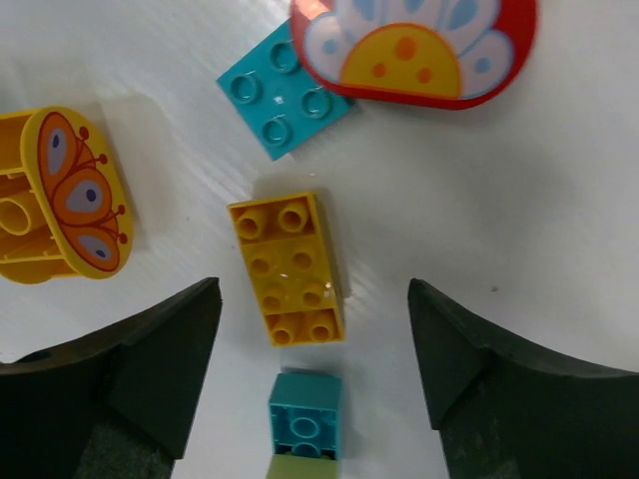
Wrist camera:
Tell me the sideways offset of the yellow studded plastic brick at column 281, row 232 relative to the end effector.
0.5 in to the left.
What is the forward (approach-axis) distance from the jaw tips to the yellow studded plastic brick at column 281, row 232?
0.5 in.
